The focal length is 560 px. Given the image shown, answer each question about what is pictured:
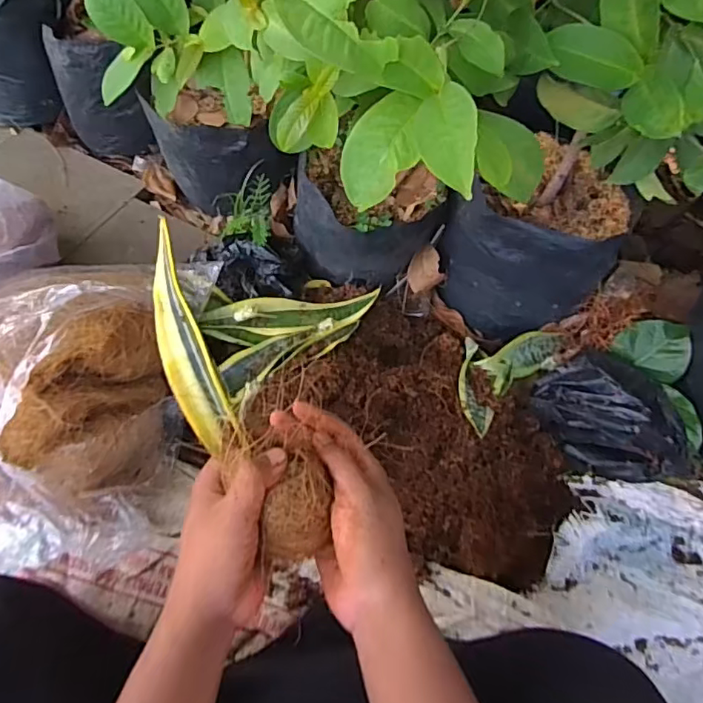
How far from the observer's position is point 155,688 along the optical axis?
1.191 ft

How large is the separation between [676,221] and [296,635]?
0.851 m

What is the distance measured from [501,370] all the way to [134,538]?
46.1 centimetres

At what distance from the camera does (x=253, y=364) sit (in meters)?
0.726

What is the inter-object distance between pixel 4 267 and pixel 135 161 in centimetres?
33.7

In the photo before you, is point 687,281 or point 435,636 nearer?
point 435,636

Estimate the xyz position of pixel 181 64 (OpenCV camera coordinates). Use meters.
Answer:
(-0.168, -0.284, 0.505)

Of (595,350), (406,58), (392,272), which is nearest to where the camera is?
(406,58)

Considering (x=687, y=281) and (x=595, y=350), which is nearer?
(x=595, y=350)

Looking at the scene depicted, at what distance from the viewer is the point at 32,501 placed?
575 mm

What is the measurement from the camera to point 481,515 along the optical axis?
2.090 ft

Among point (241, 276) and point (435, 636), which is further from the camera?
point (241, 276)

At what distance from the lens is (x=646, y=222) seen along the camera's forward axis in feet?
3.073

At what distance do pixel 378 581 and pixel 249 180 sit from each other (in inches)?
23.54

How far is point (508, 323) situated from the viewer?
0.764 metres

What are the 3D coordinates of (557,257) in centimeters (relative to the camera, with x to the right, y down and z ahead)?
(23.9, -11.7, 66.2)

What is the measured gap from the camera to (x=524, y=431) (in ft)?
2.365

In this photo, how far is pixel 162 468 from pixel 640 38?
623 millimetres

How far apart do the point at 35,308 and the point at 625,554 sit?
28.19 inches

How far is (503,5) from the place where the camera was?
1.489ft

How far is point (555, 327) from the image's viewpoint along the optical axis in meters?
0.777

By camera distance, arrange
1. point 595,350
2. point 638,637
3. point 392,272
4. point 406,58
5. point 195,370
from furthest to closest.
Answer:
1. point 392,272
2. point 595,350
3. point 638,637
4. point 195,370
5. point 406,58

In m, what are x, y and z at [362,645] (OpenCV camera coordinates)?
(0.005, 0.187, 0.404)
